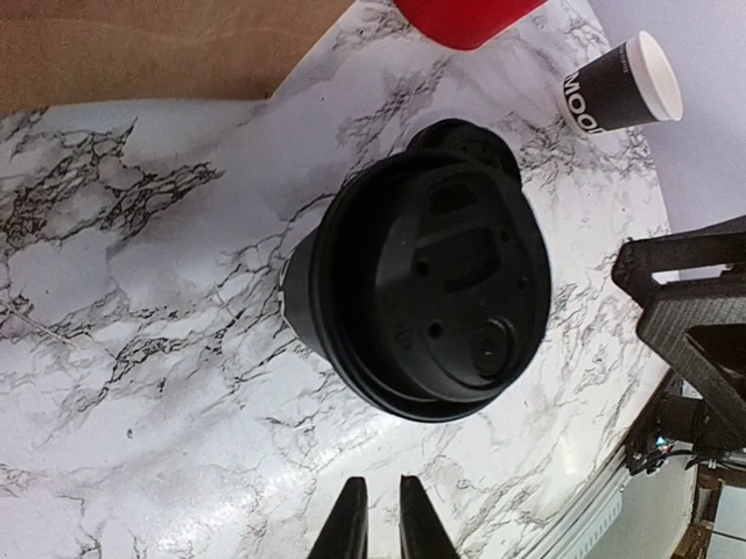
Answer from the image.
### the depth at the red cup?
Around 24.3 centimeters

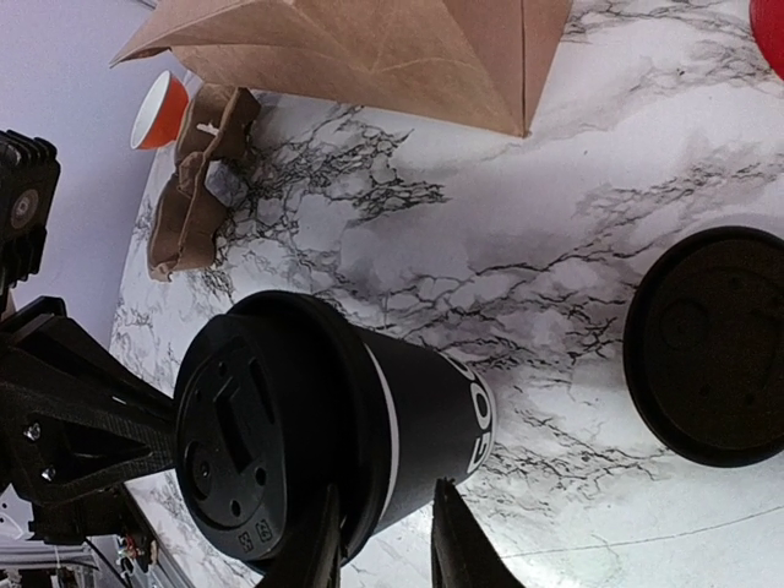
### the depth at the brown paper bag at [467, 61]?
Around 14.8 centimeters

